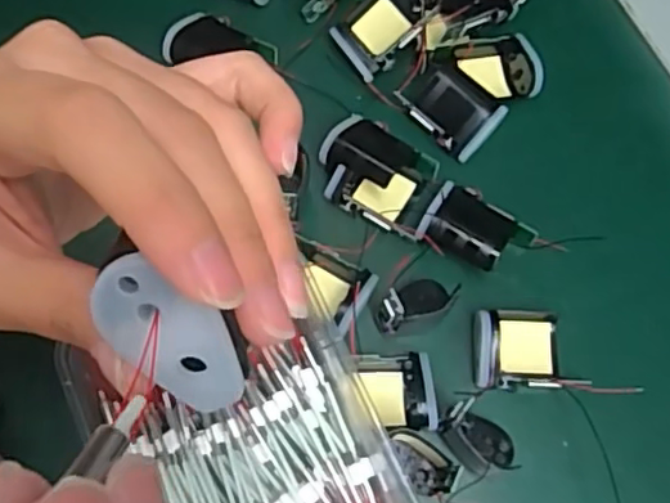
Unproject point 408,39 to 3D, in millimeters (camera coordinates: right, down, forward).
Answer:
(39, -112, 398)

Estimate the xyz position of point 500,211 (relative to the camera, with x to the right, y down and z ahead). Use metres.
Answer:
(0.083, -0.020, 0.380)

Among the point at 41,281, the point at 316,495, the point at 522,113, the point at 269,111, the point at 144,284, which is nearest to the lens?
the point at 144,284

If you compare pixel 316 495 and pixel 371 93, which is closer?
pixel 316 495

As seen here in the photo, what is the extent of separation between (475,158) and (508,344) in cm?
9.9

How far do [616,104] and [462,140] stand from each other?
0.091 metres

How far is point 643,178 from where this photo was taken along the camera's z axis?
394mm

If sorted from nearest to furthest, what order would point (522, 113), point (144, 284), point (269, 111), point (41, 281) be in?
point (144, 284) < point (41, 281) < point (269, 111) < point (522, 113)

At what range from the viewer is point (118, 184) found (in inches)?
4.92

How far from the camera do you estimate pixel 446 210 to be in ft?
1.220

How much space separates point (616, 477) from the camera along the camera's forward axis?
35.2cm

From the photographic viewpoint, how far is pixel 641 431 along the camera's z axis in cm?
35.7

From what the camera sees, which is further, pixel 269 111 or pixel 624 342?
pixel 624 342

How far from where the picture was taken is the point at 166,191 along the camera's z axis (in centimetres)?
12.5

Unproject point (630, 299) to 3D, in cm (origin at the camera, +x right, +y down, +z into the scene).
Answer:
(14.3, 2.3, 37.2)

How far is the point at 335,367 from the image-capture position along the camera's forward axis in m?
0.333

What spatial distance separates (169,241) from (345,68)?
30.3 cm

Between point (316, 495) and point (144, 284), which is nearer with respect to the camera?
point (144, 284)

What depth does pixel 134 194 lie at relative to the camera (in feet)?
0.410

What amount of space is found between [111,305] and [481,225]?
0.264 metres

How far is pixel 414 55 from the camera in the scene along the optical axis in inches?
16.12

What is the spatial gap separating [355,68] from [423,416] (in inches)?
7.30

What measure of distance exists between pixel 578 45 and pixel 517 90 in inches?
1.86
